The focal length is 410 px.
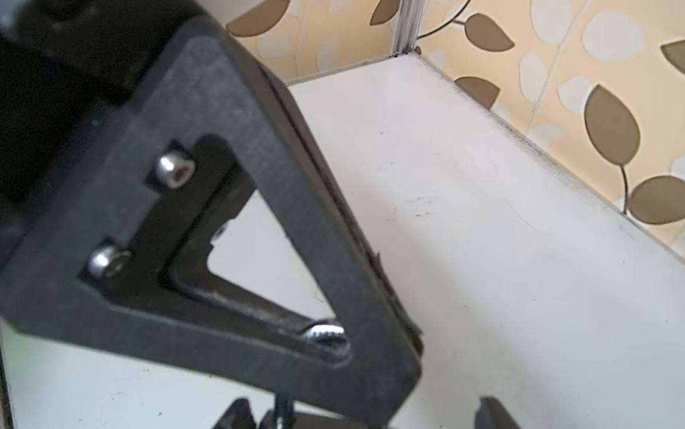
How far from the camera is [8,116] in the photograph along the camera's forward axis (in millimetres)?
68

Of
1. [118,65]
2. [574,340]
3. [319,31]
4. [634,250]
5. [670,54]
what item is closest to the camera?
[118,65]

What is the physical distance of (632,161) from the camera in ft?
1.870

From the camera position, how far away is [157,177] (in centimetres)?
7.9

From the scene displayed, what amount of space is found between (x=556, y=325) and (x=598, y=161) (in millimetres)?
297

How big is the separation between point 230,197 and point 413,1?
2.633ft

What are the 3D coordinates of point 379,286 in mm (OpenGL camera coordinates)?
(8, -14, -86)

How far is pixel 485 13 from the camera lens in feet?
2.237

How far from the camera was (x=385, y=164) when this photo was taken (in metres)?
0.589

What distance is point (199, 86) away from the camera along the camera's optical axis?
0.075 meters

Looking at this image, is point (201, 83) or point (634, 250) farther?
point (634, 250)

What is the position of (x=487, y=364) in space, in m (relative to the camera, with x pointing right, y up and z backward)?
(0.148, -0.141, -0.416)

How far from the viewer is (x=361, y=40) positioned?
2.643 ft

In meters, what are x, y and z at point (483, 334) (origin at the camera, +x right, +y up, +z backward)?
(0.151, -0.119, -0.435)

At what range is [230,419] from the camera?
0.285 feet

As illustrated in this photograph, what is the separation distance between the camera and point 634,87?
0.533 metres

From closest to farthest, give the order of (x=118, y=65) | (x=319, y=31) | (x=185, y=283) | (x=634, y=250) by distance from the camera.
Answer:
(x=118, y=65)
(x=185, y=283)
(x=634, y=250)
(x=319, y=31)

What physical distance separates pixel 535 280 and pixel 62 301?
1.643 ft

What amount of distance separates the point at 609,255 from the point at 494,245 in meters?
0.162

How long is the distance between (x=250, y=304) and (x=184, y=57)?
56mm

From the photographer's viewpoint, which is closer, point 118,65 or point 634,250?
point 118,65

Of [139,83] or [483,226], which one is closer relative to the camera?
[139,83]

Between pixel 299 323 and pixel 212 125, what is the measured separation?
4.8 centimetres
